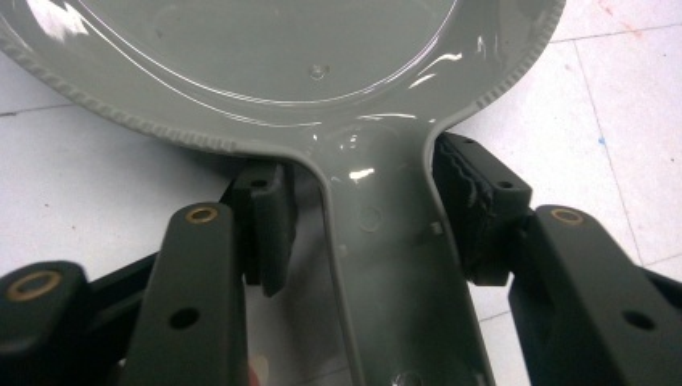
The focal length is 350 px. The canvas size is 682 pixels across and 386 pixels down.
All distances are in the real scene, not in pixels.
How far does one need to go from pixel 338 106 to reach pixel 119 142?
6.7cm

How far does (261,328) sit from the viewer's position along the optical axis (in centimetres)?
10.2

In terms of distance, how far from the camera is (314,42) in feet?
0.37

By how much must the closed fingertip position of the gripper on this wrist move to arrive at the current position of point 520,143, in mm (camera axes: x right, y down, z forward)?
(61, -13, 19)

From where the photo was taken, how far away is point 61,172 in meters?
0.10

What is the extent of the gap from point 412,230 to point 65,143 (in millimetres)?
103

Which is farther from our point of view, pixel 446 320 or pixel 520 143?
pixel 520 143

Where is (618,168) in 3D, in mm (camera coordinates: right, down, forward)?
(106, -10, 133)

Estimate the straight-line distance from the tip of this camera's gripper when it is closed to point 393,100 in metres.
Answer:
0.03

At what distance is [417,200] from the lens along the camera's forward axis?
3.63 inches

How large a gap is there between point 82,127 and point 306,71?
6.9 cm

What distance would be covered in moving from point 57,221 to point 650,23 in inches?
9.00

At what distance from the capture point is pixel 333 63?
11.3cm

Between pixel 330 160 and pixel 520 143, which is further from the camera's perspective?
pixel 520 143

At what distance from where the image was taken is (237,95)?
106mm

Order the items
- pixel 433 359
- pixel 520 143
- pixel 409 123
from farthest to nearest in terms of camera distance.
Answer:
pixel 520 143 → pixel 409 123 → pixel 433 359

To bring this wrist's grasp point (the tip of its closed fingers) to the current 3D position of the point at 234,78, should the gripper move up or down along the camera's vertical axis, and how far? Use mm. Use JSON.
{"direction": "up", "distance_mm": 31}

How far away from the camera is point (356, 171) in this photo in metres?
0.10

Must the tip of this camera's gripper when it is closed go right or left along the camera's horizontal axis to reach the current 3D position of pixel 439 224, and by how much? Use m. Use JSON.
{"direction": "right", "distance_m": 0.020}

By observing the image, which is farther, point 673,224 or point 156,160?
point 673,224

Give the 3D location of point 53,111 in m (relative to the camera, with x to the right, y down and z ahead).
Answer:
(-0.085, -0.024, 0.103)

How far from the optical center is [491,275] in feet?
0.27

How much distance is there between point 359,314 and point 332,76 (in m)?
0.07

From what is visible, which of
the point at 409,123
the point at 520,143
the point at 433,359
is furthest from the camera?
the point at 520,143

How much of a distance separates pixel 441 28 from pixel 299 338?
0.11 meters

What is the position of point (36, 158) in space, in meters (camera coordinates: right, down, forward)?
(-0.087, -0.010, 0.099)

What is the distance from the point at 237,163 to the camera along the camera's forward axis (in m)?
0.10
